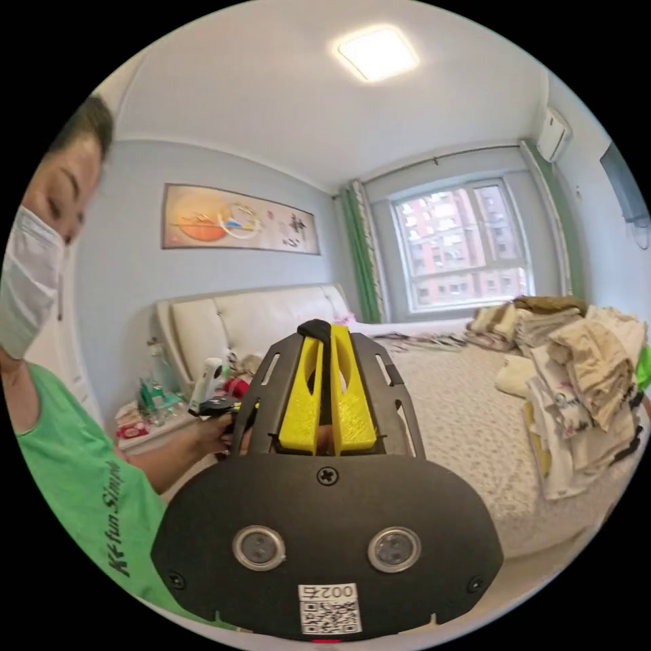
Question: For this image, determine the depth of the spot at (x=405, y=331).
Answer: about 207.1 cm

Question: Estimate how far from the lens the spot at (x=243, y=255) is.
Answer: about 202.3 cm

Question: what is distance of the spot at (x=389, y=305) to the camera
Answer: about 354.2 cm

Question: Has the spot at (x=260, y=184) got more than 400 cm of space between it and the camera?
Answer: no

